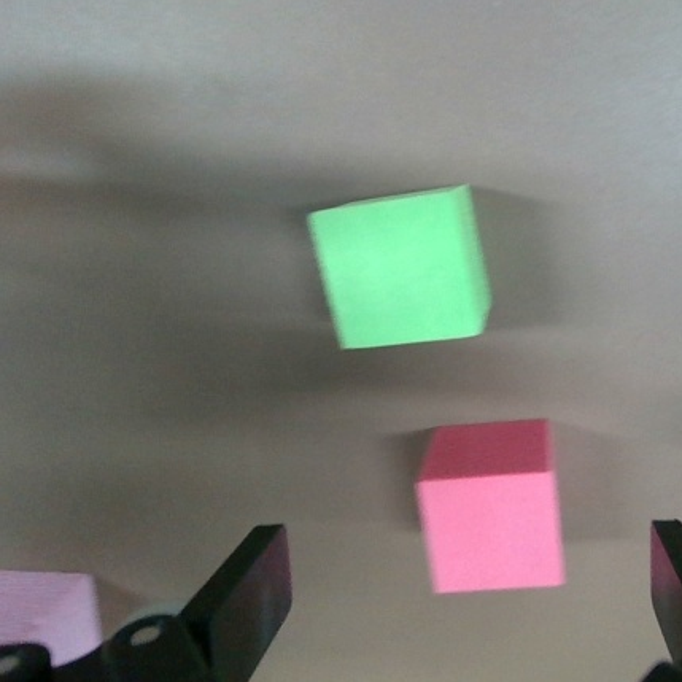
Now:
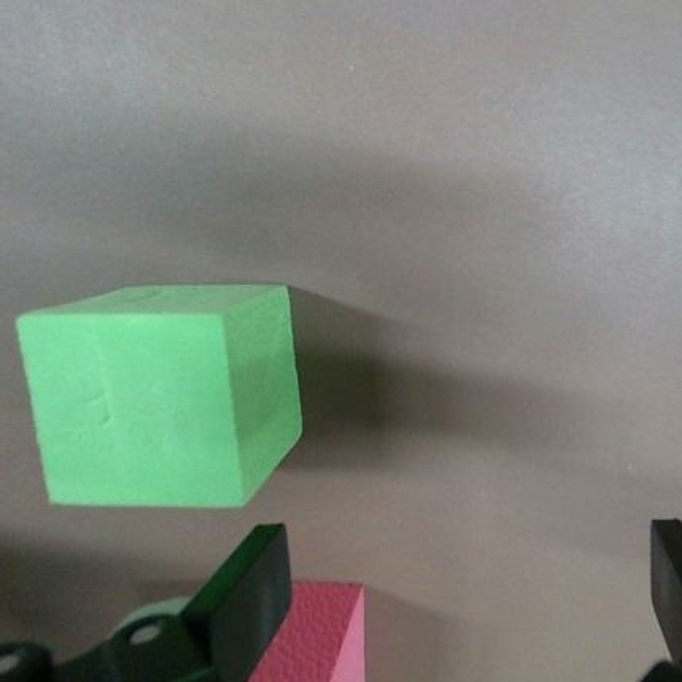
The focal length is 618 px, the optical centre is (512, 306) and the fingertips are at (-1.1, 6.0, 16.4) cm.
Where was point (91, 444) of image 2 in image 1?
[366, 302]
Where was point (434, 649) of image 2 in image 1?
[609, 465]
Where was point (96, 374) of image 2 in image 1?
[366, 249]
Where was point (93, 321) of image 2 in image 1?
[360, 210]
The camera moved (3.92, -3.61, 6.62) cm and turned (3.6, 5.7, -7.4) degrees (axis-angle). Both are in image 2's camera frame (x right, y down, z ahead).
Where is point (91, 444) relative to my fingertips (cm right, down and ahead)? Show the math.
Match in image 1: (366, 302)
Lens distortion: small
Without the rotation = (366, 302) rotated by (-3.6, -5.7, 7.4) degrees = (299, 318)
Parallax in x = 299 - 91 = 208 px
Pixels from centre = 299 - 512 = -213 px
Depth = (focal length × move right - pixels from centre × move ahead) / parallax = (618 × 3.92 - (-213) × 6.62) / 208 = (2422.56 - (-1410.06)) / 208 = 3832.62 / 208 = 18.4 cm
Right of the camera ≈ -12.7 cm
Down from the camera ≈ 4.2 cm
From the fingertips = (right, down, depth) - fingertips = (-12.7, 4.2, 18.4) - (-1.1, 6.0, 16.4) = (-11.6, -1.8, 2.0) cm
Between the fingers? no
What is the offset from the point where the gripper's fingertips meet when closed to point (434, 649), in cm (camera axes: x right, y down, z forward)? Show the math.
Match in image 1: (609, 465)
Lens distortion: small
Without the rotation = (609, 465) rotated by (-3.6, -5.7, 7.4) degrees = (524, 513)
Parallax in y = 513 - 649 = -136 px
Pixels from centre = 513 - 306 = 207 px
Depth = (focal length × move down - pixels from centre × move ahead) / parallax = (618 × (-3.61) - 207 × 6.62) / (-136) = (-2230.98 - 1370.34) / (-136) = -3601.32 / (-136) = 26.5 cm
Right of the camera ≈ -3.4 cm
Down from the camera ≈ 14.9 cm
From the fingertips = (right, down, depth) - fingertips = (-3.4, 14.9, 26.5) - (-1.1, 6.0, 16.4) = (-2.3, 8.9, 10.1) cm
Between the fingers? no
